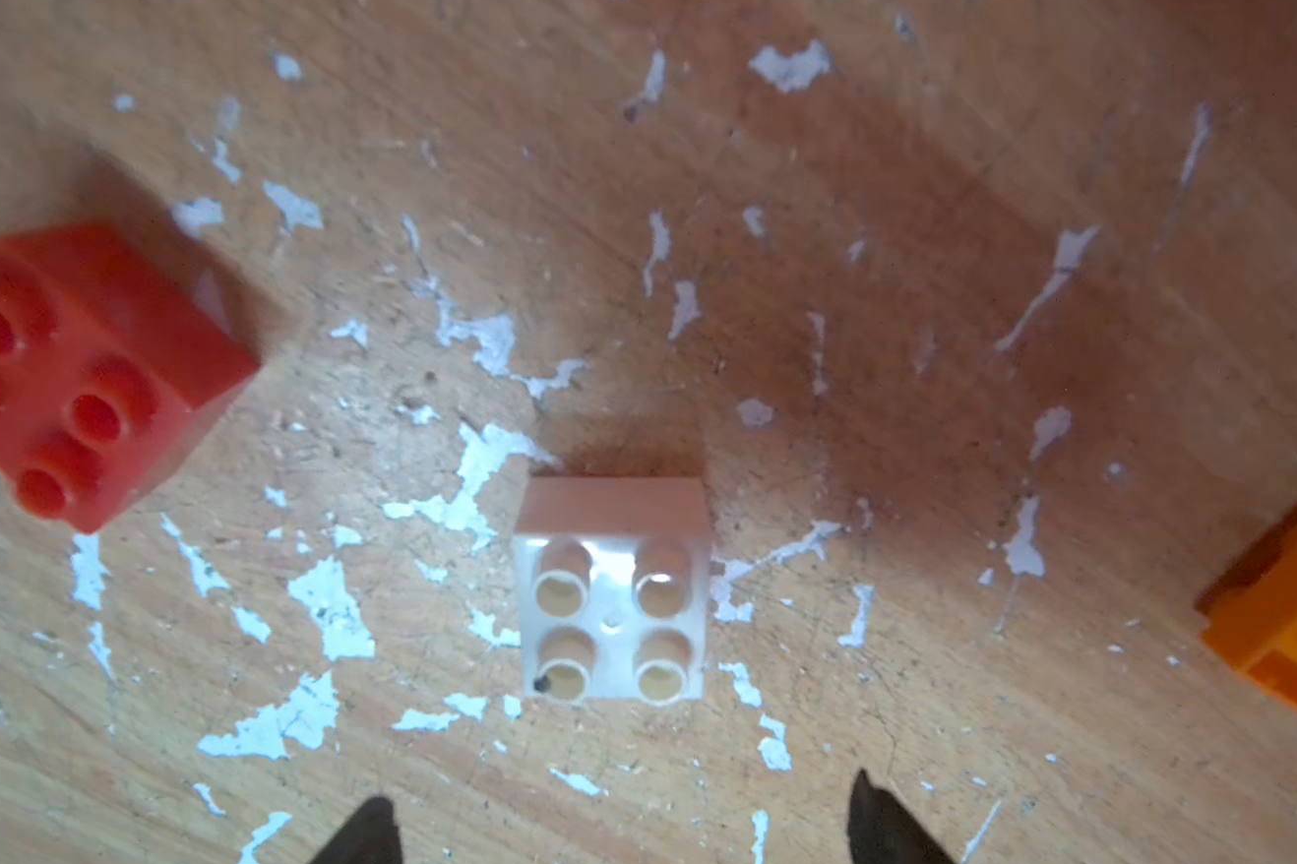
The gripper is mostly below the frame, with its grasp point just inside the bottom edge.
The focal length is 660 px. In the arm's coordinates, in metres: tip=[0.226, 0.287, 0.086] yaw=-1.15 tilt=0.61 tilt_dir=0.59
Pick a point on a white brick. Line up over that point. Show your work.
White brick: at (613, 592)
Where the gripper would land: (663, 714)
Offset right in the image ~ -0.005 m
Offset up in the image ~ 0.031 m
Image right, in the arm's axes = (cos(yaw), sin(yaw)) = (cos(-1.15), sin(-1.15)) = (0.408, -0.913)
Image up, in the arm's axes = (-sin(yaw), cos(yaw)) = (0.913, 0.408)
Move = offset right * image right + offset up * image up = -0.005 * (0.408, -0.913) + 0.031 * (0.913, 0.408) = (0.026, 0.017) m
Goal = tip + move = (0.226, 0.287) + (0.026, 0.017) = (0.252, 0.304) m
Distance to move = sqrt(0.026**2 + 0.017**2) = 0.031 m
Lined up to begin with (within 0.02 m)? 0.031 >= 0.02, so no
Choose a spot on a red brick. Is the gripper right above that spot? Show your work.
Red brick: at (74, 372)
Where the gripper would land: (663, 714)
Offset right in the image ~ -0.089 m
Offset up in the image ~ 0.063 m
Image right, in the arm's axes = (cos(yaw), sin(yaw)) = (cos(-1.15), sin(-1.15)) = (0.408, -0.913)
Image up, in the arm's axes = (-sin(yaw), cos(yaw)) = (0.913, 0.408)
Move = offset right * image right + offset up * image up = -0.089 * (0.408, -0.913) + 0.063 * (0.913, 0.408) = (0.021, 0.107) m
Goal = tip + move = (0.226, 0.287) + (0.021, 0.107) = (0.247, 0.394) m
Distance to move = sqrt(0.021**2 + 0.107**2) = 0.109 m
Lined up (within 0.02 m)? 0.109 >= 0.02, so no
